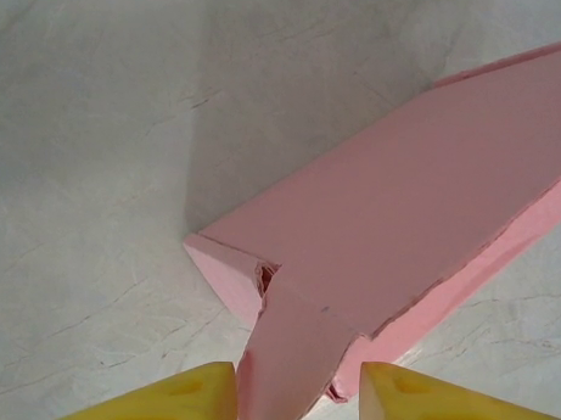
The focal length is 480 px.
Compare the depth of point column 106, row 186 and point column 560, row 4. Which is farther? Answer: point column 560, row 4
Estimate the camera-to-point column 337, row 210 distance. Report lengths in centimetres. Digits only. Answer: 13.8
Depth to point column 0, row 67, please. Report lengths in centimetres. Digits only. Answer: 18.8
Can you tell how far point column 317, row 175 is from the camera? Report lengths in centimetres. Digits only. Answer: 18.9
